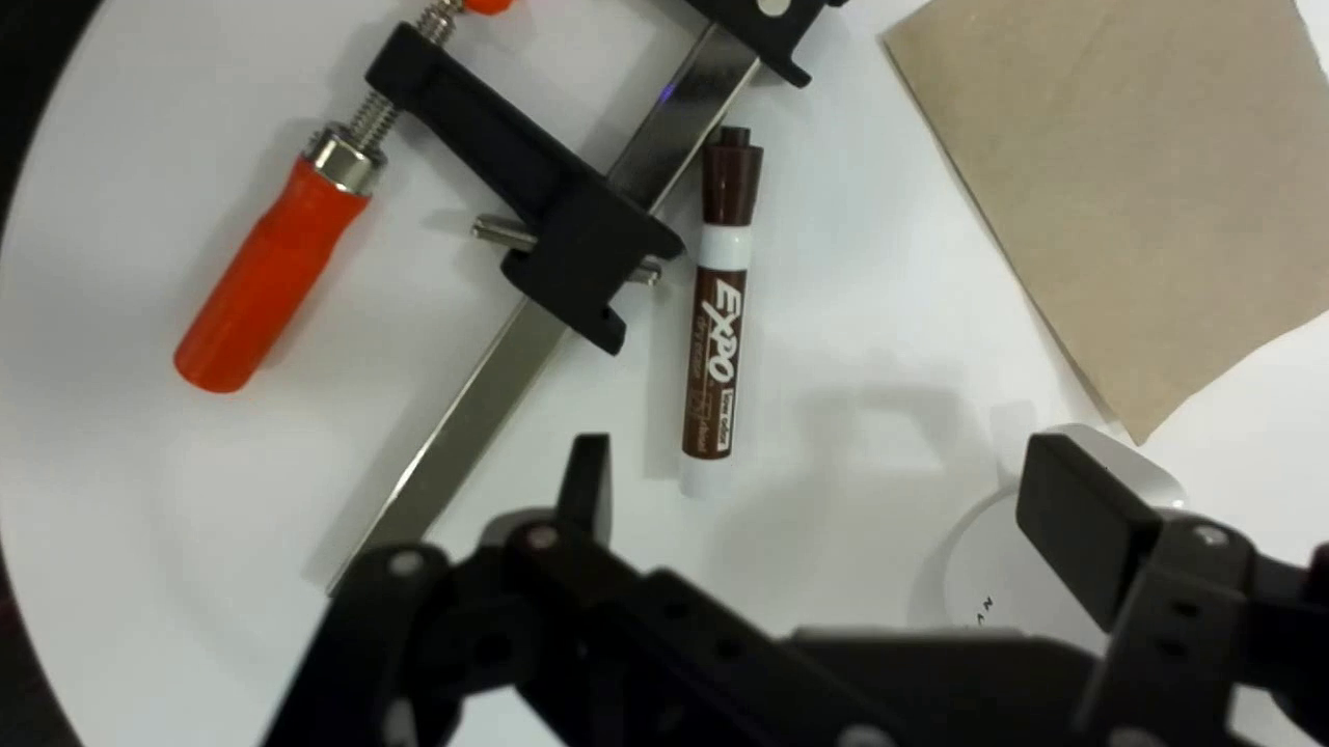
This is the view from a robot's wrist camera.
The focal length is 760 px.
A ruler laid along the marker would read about 5 inches.
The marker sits 8 inches from the camera.
